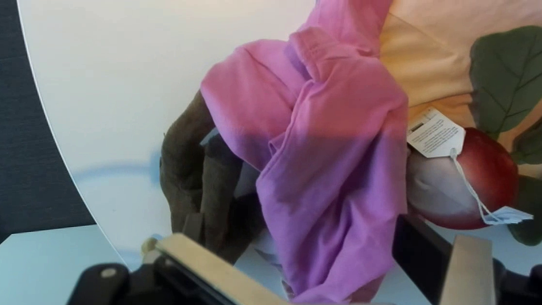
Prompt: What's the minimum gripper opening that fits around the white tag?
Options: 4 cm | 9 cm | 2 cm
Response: 4 cm

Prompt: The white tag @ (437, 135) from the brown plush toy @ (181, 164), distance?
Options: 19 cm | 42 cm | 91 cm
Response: 19 cm

